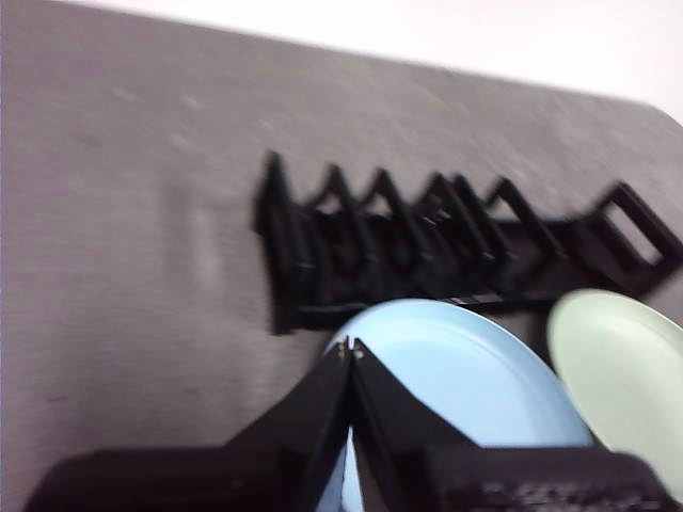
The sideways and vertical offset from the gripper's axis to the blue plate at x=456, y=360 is 8.7 cm right and 14.6 cm down.
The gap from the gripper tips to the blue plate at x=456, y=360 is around 28.4 cm.
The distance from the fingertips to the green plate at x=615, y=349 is 40.4 cm.
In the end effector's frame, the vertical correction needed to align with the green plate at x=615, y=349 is 16.6 cm down.
